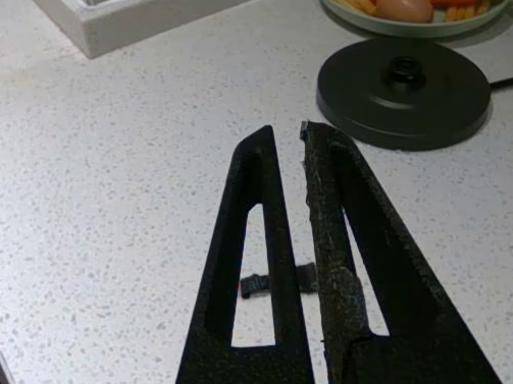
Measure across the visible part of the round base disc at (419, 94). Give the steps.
Actual size ≈ 14.0 cm
Opposite edges: (317, 89), (490, 99)
Size in the image = √((490 − 317)² + (99 − 89)²) = 173 px
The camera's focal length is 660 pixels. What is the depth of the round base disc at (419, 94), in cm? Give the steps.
Distance = focal length × actual size / size in the image = 660 × 14.0 / 173 = 53.4 cm
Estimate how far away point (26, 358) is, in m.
0.39
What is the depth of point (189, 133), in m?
0.54
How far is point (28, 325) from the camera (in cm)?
40.7
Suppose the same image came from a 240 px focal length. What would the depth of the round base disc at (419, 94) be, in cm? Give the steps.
Distance = focal length × actual size / size in the image = 240 × 14.0 / 173 = 19.4 cm
